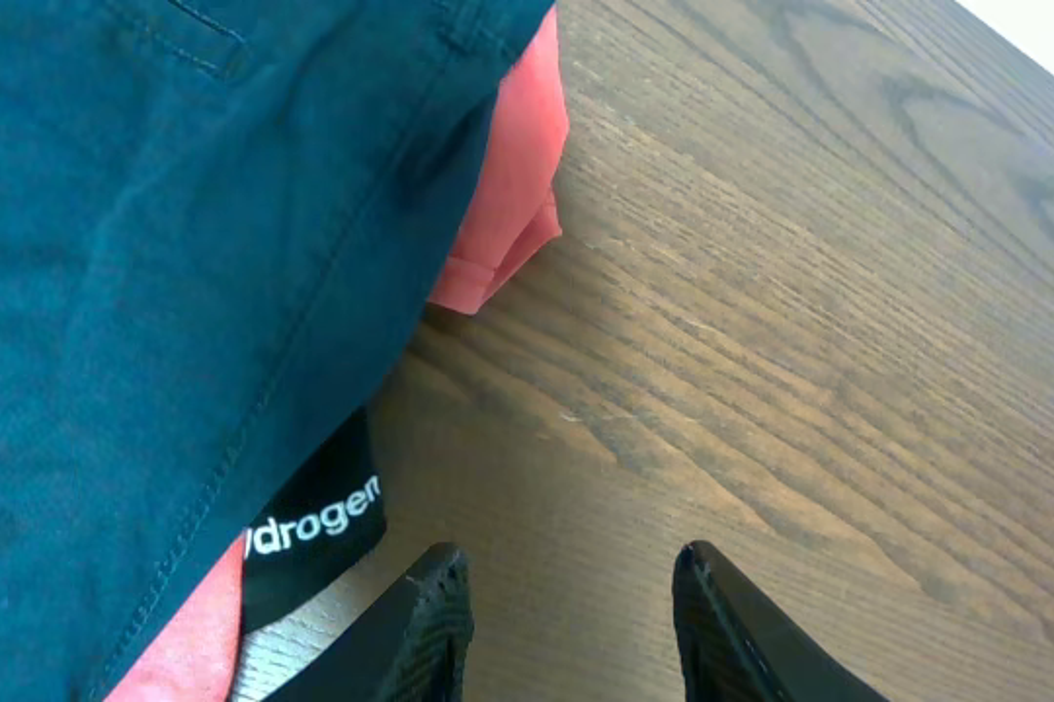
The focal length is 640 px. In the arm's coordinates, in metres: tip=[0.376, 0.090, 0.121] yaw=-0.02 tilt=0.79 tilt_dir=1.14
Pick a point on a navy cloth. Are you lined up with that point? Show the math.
Navy cloth: at (215, 149)
Where the gripper would land if lowered straight down: (425, 540)
Offset right in the picture ≈ -0.072 m
Offset up in the picture ≈ 0.105 m
Picture right, in the arm's axes = (cos(yaw), sin(yaw)) = (cos(-0.02), sin(-0.02)) = (1.000, -0.020)
Picture up, in the arm's axes = (-sin(yaw), cos(yaw)) = (0.020, 1.000)
Move = offset right · picture right + offset up · picture up = -0.072 · (1.000, -0.020) + 0.105 · (0.020, 1.000) = (-0.070, 0.106) m
Target = tip + move = (0.376, 0.090) + (-0.070, 0.106) = (0.306, 0.196) m
Distance to move = √((-0.070)² + 0.106²) = 0.127 m
Lined up (within 0.02 m)? 0.127 ≥ 0.02, so no
